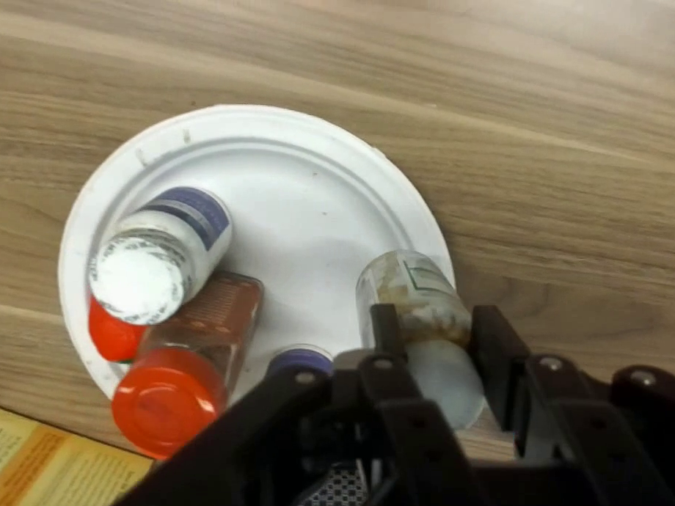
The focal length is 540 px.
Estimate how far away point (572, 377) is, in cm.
12.2
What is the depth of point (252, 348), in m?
0.325
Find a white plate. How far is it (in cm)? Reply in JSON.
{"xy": [328, 207], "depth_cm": 29.2}
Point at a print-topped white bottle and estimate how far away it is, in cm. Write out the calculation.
Location: (152, 265)
Edges: (118, 221), (202, 285)
Span in pixels = √((202 − 118)² + (285 − 221)²) = 106 px
Physical span ≈ 4.4 cm
Distance from the camera = focal length × physical span / span in pixels = 540 × 4.4 / 106 = 22.4 cm
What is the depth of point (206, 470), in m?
0.091
